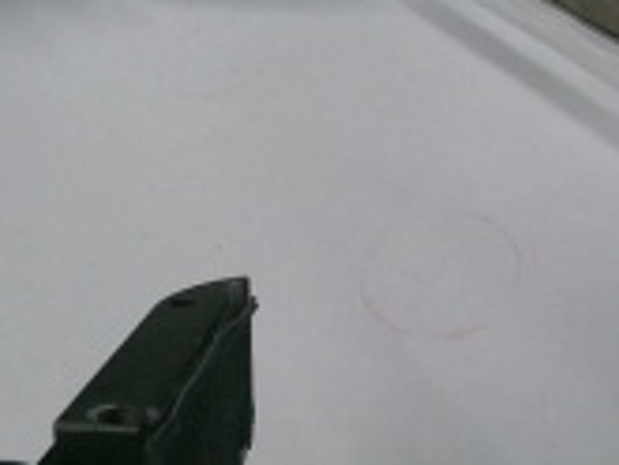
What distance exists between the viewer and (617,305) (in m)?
0.178

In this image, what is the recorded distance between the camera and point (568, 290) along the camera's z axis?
184mm

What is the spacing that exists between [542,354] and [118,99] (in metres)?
0.164

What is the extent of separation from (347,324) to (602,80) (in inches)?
4.12

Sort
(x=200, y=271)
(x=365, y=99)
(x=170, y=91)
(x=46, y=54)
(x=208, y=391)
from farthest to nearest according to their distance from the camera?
(x=46, y=54), (x=170, y=91), (x=365, y=99), (x=200, y=271), (x=208, y=391)

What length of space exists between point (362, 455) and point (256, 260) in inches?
2.49

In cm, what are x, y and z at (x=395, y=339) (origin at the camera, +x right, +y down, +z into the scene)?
(2.0, 2.5, 18.7)

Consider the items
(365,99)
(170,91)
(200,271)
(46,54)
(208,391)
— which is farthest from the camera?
(46,54)

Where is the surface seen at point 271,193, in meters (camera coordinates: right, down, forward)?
(-0.009, -0.011, 0.228)

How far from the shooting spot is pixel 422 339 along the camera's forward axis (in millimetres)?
185

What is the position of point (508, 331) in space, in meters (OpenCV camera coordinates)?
(0.045, 0.023, 0.180)

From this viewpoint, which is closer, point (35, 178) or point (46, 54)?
point (35, 178)

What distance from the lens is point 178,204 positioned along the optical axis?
23.3cm

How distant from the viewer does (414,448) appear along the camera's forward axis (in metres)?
0.167

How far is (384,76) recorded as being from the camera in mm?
249

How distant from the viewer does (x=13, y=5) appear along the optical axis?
0.326 metres

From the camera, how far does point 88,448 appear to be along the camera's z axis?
0.068 metres

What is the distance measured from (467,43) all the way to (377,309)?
10.2cm

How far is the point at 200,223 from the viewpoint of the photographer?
0.742ft

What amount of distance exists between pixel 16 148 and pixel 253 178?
83 millimetres

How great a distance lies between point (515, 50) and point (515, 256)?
81mm

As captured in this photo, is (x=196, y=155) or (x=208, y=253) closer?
(x=208, y=253)

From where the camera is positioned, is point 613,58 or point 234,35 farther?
point 234,35
